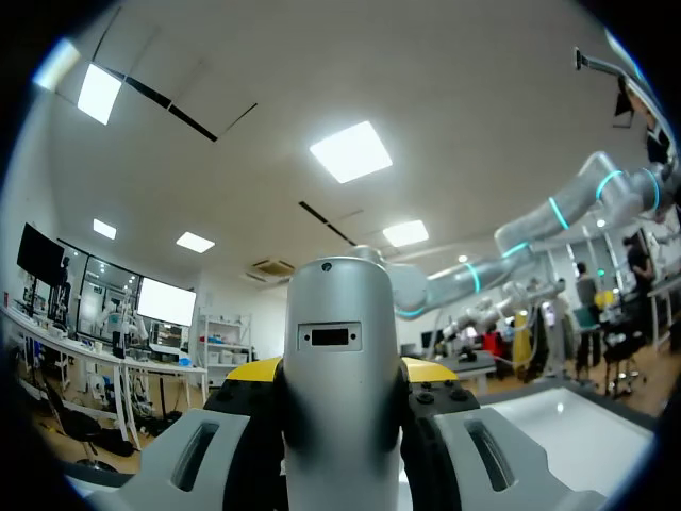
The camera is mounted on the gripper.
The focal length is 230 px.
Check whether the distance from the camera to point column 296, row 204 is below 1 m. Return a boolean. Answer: False
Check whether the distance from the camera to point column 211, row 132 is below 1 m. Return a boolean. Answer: False
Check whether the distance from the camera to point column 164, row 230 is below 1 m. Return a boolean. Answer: False
